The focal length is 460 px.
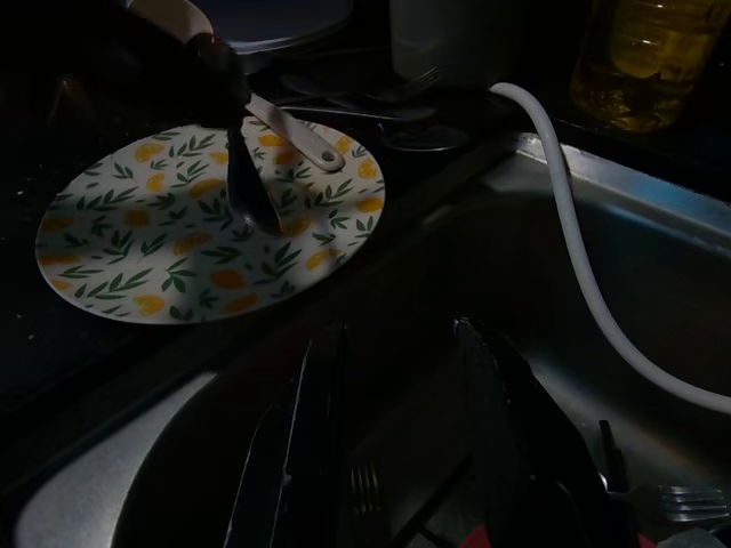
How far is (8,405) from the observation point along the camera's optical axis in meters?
0.19

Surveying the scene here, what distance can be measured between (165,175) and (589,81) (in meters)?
0.31

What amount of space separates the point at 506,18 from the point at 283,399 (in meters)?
0.35

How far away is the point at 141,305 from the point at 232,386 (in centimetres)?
6.1

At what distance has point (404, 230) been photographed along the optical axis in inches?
11.89

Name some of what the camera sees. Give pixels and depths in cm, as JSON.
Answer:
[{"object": "fork", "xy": [673, 500], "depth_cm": 34.1}]

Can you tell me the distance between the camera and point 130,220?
269mm

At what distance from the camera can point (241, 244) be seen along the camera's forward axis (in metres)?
0.25

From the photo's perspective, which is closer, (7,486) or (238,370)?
(7,486)

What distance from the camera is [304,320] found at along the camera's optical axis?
26.5 cm

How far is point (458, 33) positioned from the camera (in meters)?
0.34

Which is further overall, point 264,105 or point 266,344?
point 264,105

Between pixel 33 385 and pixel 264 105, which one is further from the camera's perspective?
pixel 264 105

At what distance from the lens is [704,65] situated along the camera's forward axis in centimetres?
29.4

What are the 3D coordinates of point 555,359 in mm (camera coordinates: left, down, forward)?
(-158, 79, 377)

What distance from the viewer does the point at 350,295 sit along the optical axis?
28.4 cm

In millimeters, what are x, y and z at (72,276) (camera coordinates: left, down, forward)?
(148, 7, 231)

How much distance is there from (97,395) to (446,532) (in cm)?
28.1
